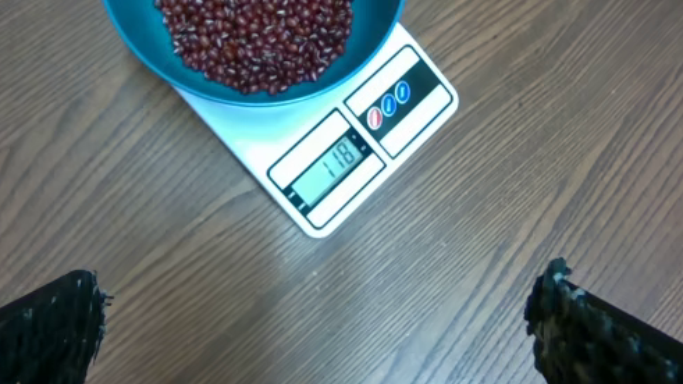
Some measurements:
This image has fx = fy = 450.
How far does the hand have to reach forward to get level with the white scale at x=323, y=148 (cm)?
20.8 cm.
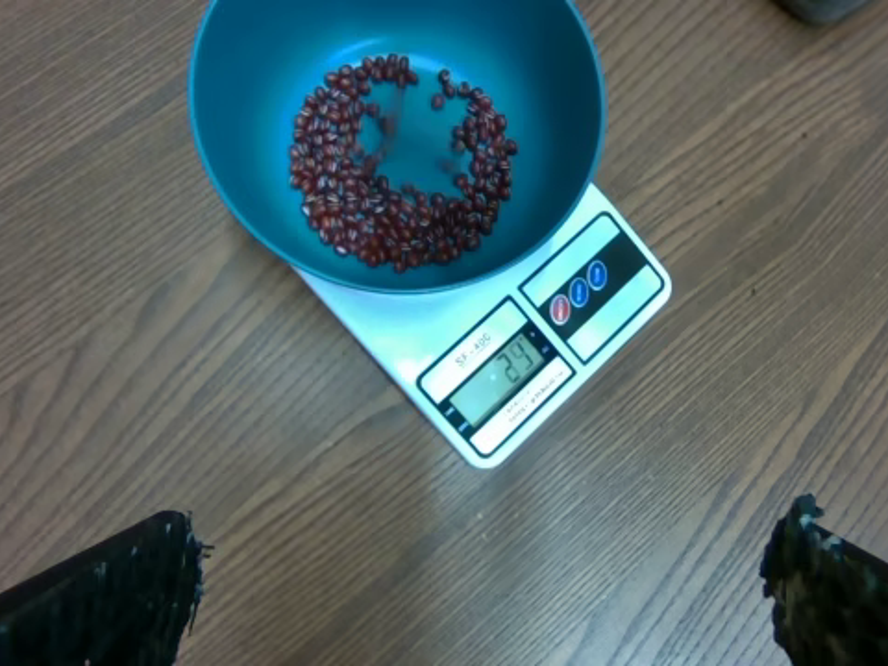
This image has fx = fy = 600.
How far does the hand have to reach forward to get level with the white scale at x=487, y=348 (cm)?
20.7 cm.
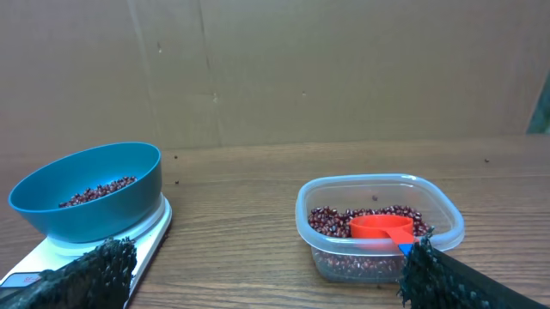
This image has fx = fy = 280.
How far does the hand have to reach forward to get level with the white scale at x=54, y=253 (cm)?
17.9 cm.
